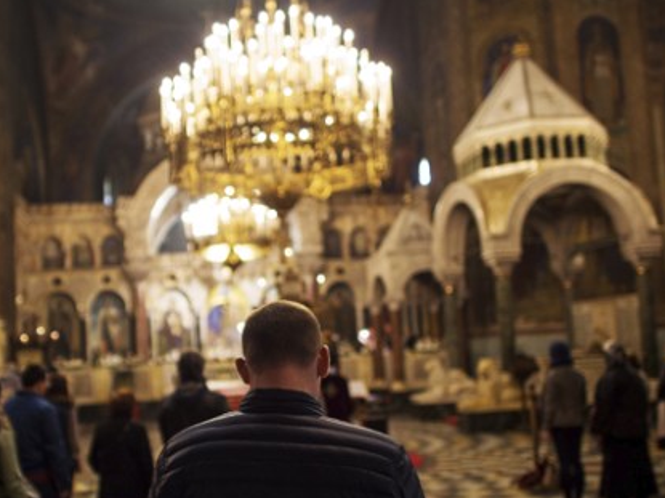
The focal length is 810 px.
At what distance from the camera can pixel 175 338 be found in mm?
23622

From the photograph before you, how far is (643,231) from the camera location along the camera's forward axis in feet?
44.0

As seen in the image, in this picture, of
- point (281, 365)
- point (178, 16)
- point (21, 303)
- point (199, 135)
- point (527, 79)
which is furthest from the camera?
point (178, 16)

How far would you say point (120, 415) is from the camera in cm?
503

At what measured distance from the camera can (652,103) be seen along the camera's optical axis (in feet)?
60.6

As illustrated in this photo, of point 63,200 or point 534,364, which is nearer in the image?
point 534,364

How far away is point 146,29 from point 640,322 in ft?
64.3

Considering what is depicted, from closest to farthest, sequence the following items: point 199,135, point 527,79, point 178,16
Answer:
point 199,135
point 527,79
point 178,16

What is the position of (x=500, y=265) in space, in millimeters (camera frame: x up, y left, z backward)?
(-266, -2707, -13379)

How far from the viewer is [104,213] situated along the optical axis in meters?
23.5

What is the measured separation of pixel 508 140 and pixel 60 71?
55.1 ft

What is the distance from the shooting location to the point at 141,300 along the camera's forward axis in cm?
2309

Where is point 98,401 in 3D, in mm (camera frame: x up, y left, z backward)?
(-3903, 5996, -20420)

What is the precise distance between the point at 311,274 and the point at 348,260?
138 cm

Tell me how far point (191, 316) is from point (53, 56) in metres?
9.34

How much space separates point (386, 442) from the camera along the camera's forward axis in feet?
5.66

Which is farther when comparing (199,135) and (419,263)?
(419,263)

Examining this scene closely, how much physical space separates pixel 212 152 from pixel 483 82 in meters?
10.6

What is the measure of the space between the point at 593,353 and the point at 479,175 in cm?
368

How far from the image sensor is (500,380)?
1397 centimetres

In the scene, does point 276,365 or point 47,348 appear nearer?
point 276,365

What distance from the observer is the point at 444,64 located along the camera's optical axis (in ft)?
66.1

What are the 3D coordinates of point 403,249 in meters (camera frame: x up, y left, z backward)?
(-0.01, -1.65, -19.33)
